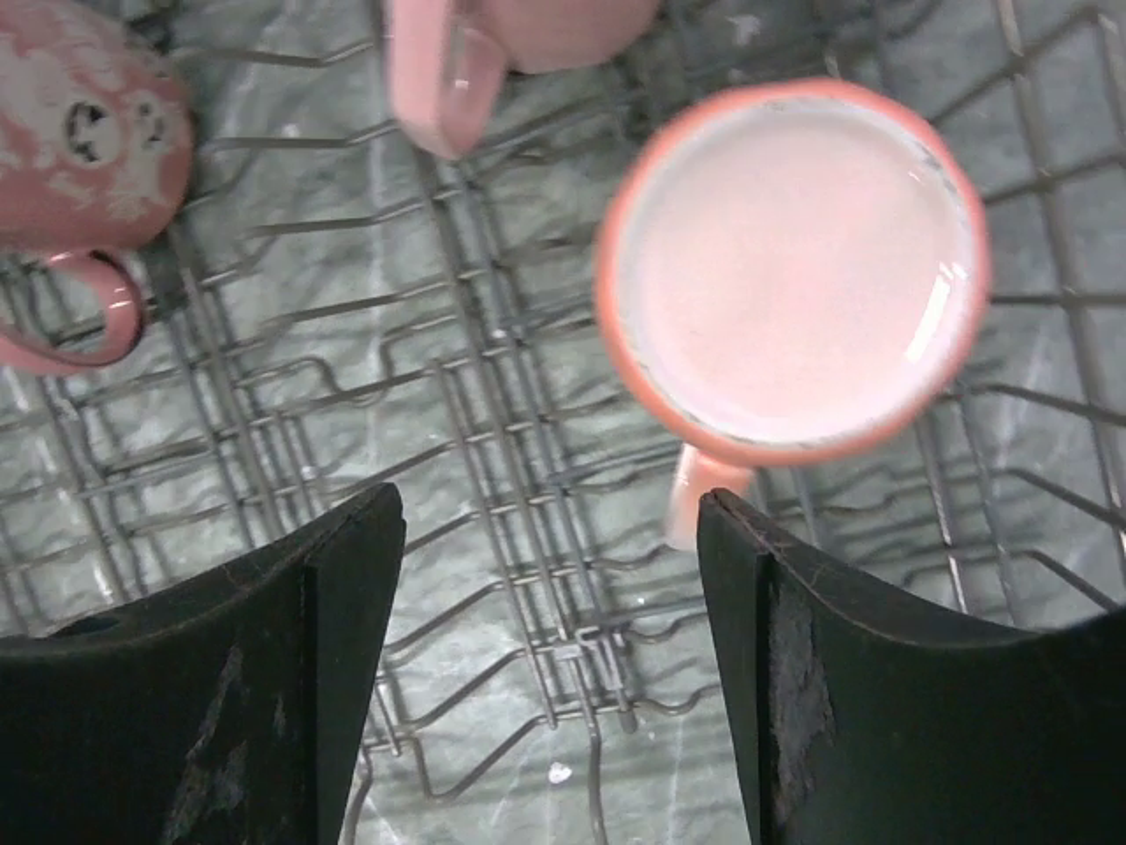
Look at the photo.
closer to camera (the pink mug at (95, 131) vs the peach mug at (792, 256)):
The peach mug.
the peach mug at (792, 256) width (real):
7.8 centimetres.
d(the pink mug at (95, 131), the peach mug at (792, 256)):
21.2 centimetres.
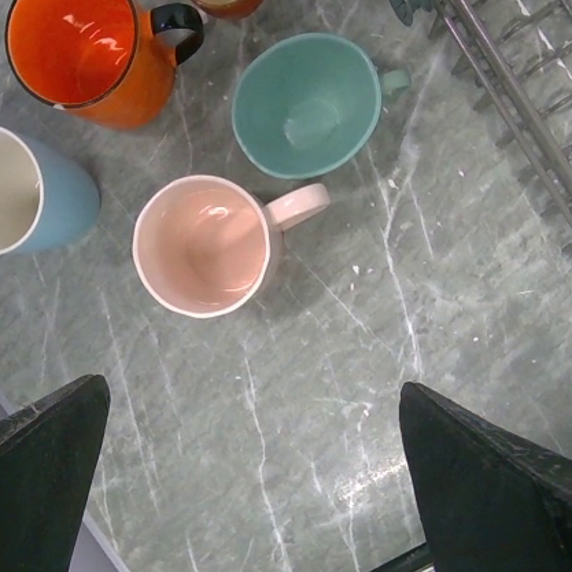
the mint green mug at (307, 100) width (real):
8.7 centimetres.
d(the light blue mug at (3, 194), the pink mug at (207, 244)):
16.0 centimetres.
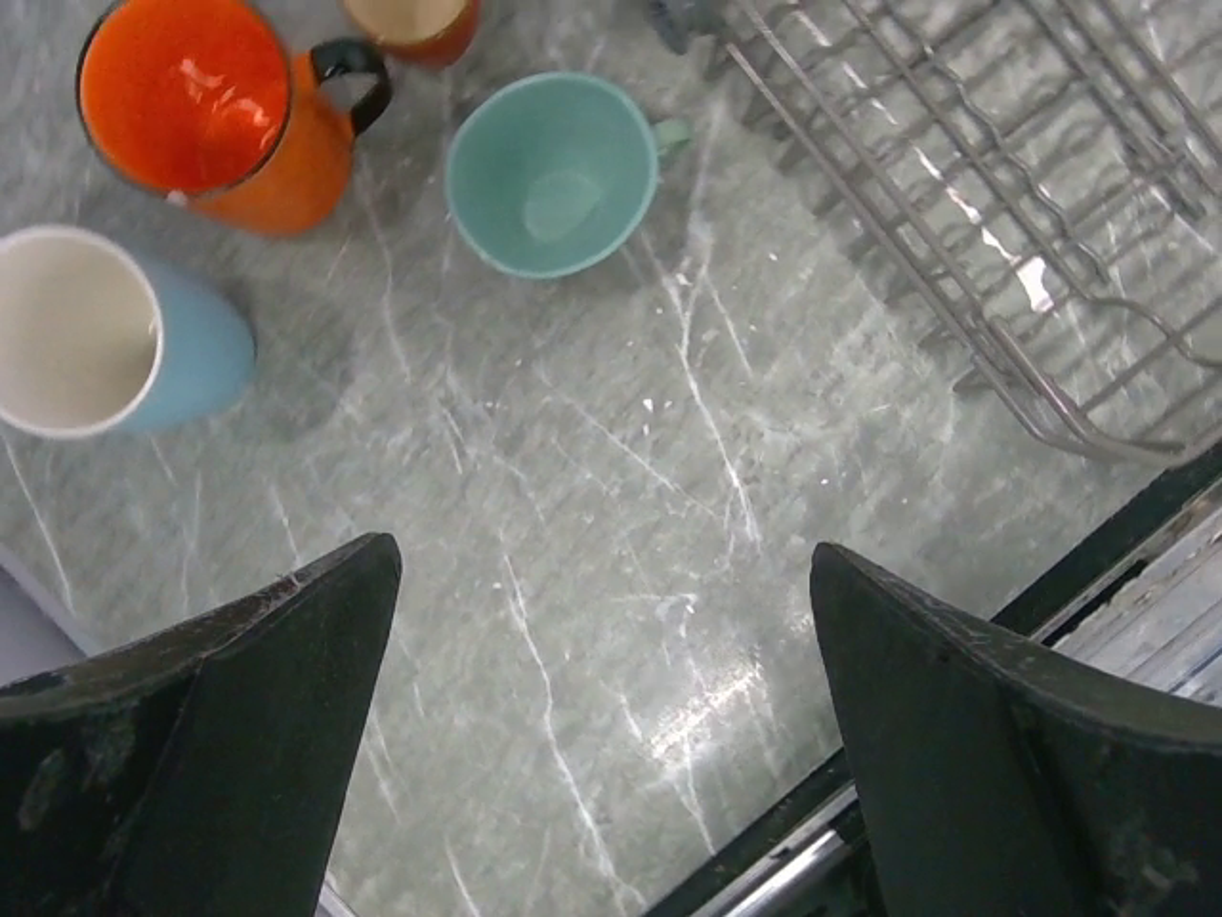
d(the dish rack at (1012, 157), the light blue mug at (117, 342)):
46.6 centimetres.
